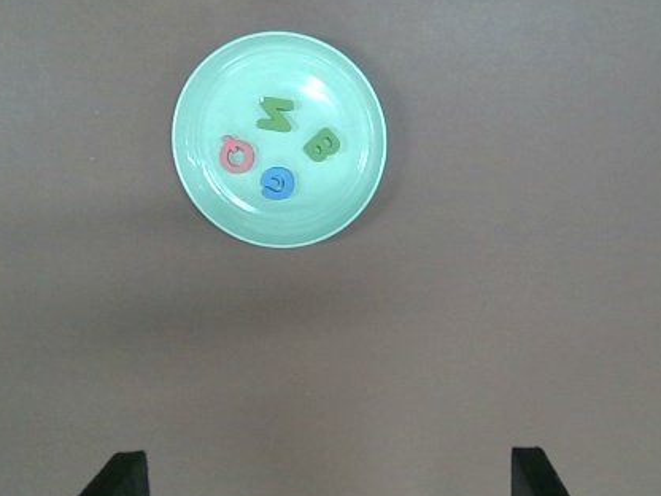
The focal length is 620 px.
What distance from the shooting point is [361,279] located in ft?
2.040

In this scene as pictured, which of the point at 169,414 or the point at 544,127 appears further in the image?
the point at 169,414

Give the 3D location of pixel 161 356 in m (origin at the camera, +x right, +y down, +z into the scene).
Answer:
(-0.176, 0.114, 0.657)

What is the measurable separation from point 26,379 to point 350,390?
34.6cm

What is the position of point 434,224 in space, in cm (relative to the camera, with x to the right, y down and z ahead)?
(10.3, -2.3, 60.3)

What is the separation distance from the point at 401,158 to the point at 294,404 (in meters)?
0.283

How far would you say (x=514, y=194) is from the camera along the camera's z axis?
59.0 centimetres

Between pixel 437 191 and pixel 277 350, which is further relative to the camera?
pixel 277 350

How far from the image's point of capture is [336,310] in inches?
24.86

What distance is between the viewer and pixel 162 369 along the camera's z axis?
26.02 inches

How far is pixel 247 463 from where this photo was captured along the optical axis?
0.680 metres

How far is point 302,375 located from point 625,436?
0.352 meters

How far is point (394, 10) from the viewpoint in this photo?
55.9cm

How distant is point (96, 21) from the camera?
0.581 m

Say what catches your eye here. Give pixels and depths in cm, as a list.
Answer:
- mint green plate (228, 197): 60.0 cm

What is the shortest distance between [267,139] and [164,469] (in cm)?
38.1

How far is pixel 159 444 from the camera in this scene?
68.2 centimetres

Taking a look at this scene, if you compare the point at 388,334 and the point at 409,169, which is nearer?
the point at 409,169
